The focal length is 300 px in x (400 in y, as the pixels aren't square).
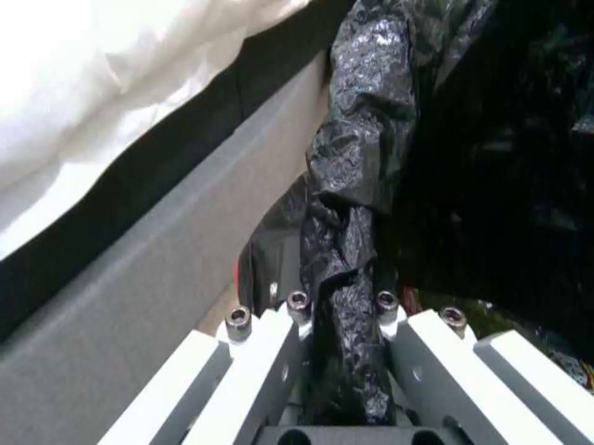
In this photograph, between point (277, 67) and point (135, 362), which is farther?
point (277, 67)

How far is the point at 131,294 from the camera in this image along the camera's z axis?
367mm

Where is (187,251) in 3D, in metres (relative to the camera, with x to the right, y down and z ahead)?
(-0.162, 0.028, 0.438)

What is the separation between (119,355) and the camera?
37.3 centimetres

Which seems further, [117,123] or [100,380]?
[100,380]

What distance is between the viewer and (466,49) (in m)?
0.147

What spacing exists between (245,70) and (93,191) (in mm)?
299

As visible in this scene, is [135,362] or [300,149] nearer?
[135,362]

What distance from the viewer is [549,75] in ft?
0.515

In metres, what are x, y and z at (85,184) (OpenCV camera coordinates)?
(-0.181, -0.026, 0.255)

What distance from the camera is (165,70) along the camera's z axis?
0.322 metres

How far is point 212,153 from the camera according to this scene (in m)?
0.484

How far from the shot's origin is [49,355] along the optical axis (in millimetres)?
299

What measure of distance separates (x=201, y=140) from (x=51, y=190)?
24.3cm

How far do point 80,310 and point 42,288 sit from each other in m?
0.039

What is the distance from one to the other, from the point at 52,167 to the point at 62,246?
0.096 m

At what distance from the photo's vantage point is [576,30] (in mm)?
150

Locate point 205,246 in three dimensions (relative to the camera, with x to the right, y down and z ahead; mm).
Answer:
(-145, 24, 469)

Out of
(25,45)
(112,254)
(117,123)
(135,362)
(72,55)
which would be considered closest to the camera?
(25,45)

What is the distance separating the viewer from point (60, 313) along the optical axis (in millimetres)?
300

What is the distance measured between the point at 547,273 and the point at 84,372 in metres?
0.436

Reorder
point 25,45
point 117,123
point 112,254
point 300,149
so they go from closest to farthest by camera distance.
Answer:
point 25,45
point 117,123
point 112,254
point 300,149

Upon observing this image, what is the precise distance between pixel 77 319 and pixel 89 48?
0.207m
